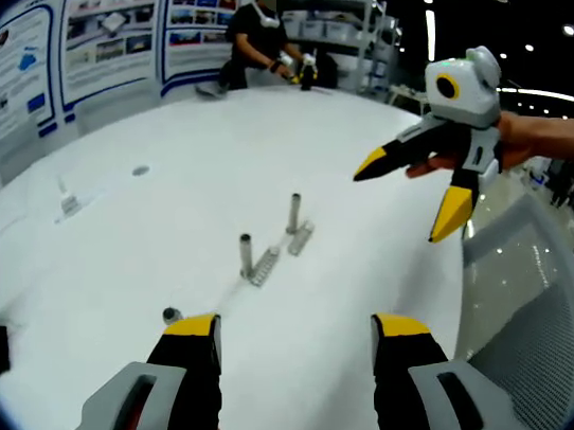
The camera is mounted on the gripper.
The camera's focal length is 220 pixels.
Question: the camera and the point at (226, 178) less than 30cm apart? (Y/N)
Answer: N

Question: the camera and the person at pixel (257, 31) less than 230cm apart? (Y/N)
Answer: Y

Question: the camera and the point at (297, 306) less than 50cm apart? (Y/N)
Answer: Y

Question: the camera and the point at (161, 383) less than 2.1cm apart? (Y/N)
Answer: N

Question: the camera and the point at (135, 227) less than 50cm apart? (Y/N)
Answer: Y

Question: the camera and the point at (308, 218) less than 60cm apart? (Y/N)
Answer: Y

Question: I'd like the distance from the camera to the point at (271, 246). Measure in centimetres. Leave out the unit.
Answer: 27

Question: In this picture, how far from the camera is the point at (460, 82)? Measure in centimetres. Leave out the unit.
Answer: 13

